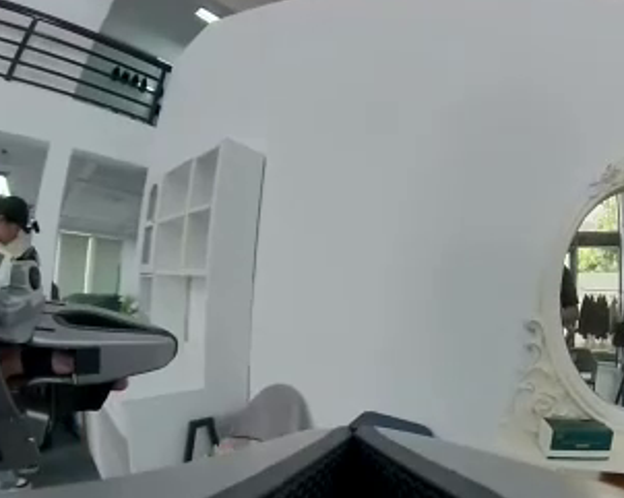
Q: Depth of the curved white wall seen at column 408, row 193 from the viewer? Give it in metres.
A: ~1.03 m
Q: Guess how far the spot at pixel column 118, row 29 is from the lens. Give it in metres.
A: ~3.14 m
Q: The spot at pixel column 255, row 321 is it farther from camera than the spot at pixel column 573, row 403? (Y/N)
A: Y
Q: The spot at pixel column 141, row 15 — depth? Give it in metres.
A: ~3.21 m
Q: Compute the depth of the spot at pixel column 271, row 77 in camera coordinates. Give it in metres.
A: ~1.75 m
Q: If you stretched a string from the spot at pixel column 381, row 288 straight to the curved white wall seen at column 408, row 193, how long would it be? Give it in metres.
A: ~0.34 m
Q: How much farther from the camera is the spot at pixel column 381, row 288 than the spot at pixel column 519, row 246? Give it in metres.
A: ~0.29 m
